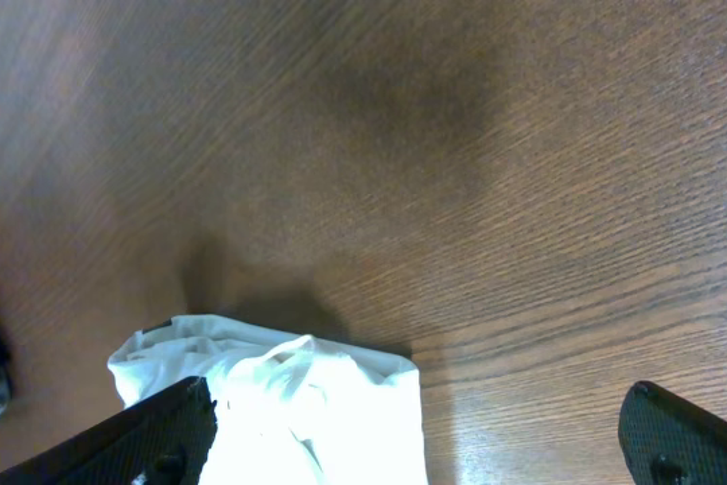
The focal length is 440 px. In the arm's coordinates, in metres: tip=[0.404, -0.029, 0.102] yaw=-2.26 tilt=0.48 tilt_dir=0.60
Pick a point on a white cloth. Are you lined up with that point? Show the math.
White cloth: at (318, 410)
Spot straight below the gripper: (532, 254)
Gap right in the picture ≈ -0.090 m
Gap up in the picture ≈ -0.084 m
Picture right, in the arm's axes = (cos(yaw), sin(yaw)) = (cos(-2.26), sin(-2.26)) = (-0.636, -0.772)
Picture up, in the arm's axes = (-sin(yaw), cos(yaw)) = (0.772, -0.636)
Move = gap right × picture right + gap up × picture up = -0.090 × (-0.636, -0.772) + (-0.084) × (0.772, -0.636) = (-0.008, 0.123) m
Goal = tip + move = (0.404, -0.029) + (-0.008, 0.123) = (0.396, 0.094) m
Distance to move = √((-0.008)² + 0.123²) = 0.123 m
Lined up (within 0.02 m)? 0.123 ≥ 0.02, so no
